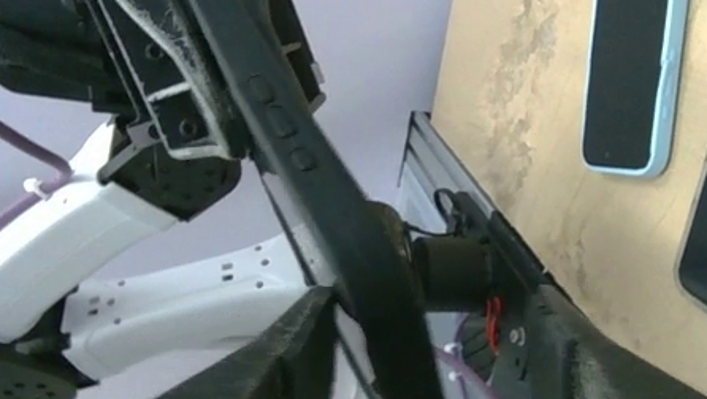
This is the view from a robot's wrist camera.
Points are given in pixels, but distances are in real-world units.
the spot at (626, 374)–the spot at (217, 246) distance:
31 inches
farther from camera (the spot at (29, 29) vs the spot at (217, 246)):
the spot at (217, 246)
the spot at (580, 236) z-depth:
17 inches
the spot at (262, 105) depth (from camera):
6 inches
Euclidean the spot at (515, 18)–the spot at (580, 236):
8 inches
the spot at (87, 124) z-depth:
29 inches
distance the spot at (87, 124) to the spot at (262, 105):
25 inches
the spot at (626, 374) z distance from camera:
4 inches
